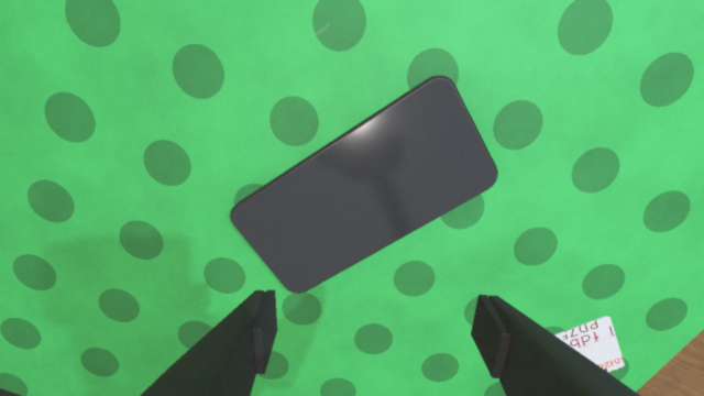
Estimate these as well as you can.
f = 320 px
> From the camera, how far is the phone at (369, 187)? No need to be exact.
19 centimetres
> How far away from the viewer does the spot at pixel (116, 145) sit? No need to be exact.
19 centimetres
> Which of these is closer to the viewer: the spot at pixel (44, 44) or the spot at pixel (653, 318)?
the spot at pixel (44, 44)
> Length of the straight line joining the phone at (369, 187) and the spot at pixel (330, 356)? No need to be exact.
14 centimetres
